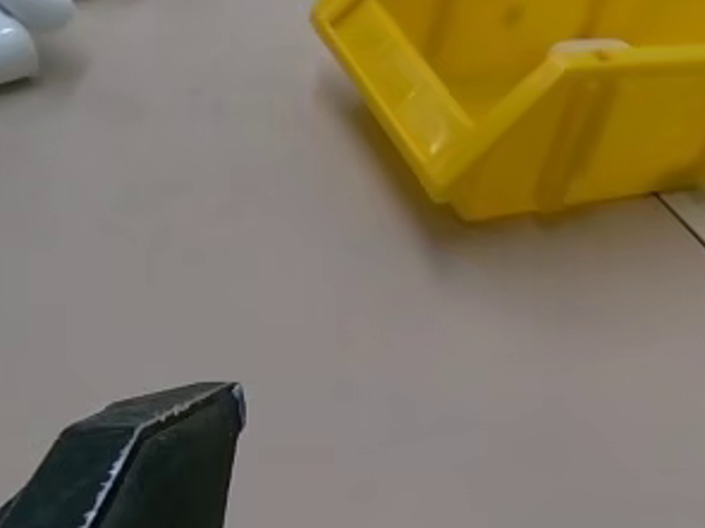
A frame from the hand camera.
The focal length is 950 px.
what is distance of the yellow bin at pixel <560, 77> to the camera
302 mm
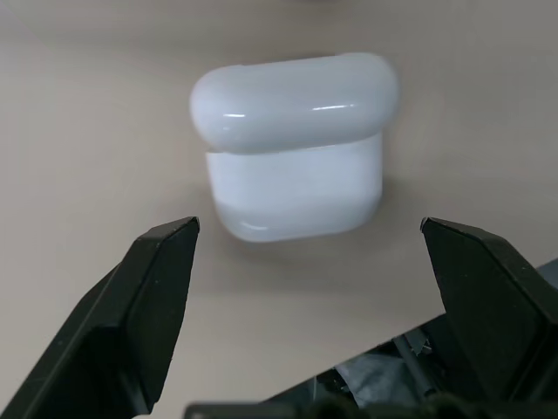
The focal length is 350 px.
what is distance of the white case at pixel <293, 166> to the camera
86 mm
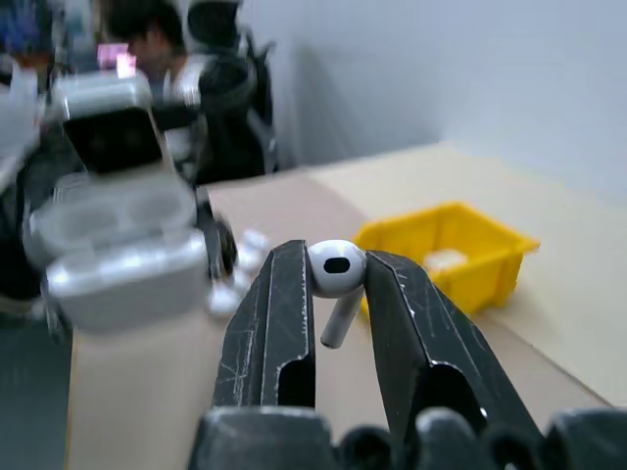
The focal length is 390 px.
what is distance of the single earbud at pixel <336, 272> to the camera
95 mm
